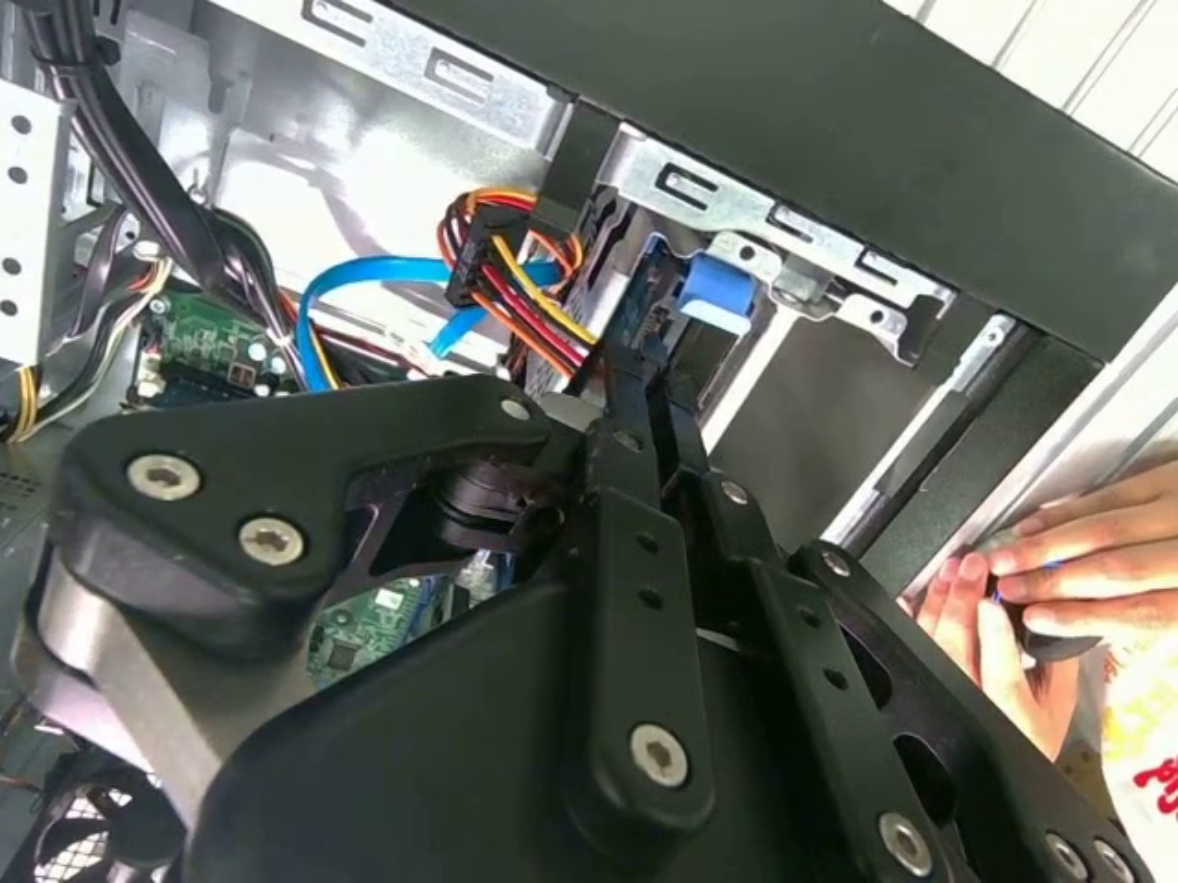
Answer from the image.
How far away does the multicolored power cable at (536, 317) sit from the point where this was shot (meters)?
0.17 m.
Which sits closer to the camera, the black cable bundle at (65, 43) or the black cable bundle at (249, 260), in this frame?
The black cable bundle at (65, 43).
